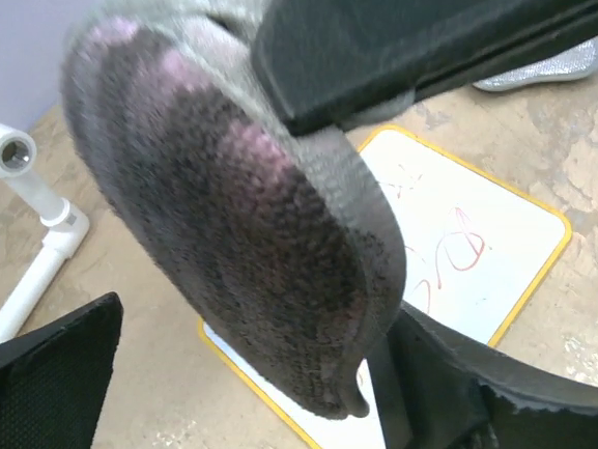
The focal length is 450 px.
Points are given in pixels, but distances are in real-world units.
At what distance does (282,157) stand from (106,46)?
0.130ft

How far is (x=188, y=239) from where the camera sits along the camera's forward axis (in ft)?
0.295

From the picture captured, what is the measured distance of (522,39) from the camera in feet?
0.225

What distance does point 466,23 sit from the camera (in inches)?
2.26

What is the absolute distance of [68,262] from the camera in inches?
18.12

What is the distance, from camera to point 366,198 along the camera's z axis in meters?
0.068

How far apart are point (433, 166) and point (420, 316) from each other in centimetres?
37.0

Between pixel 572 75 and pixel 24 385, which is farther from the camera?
pixel 572 75

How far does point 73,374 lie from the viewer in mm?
105

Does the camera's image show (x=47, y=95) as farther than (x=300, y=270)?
Yes

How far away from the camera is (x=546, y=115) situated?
47.7 centimetres

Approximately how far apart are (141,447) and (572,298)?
384 mm

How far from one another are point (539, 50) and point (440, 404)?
6.9 cm

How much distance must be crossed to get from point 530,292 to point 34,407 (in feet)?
1.289

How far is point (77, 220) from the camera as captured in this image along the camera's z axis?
0.448 m

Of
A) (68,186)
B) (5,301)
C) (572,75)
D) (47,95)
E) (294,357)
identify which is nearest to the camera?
(294,357)

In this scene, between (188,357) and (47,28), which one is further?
(47,28)

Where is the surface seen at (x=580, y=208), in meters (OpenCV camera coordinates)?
(0.258, -0.014, 0.423)

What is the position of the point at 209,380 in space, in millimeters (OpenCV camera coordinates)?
(-79, 136, 386)

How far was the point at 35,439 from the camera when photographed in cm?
8.7

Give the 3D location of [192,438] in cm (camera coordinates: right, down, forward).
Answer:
(-9.0, 17.8, 36.4)

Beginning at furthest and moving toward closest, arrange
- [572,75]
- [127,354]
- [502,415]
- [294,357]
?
[572,75] → [127,354] → [294,357] → [502,415]

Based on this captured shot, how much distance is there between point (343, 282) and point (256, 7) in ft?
0.148
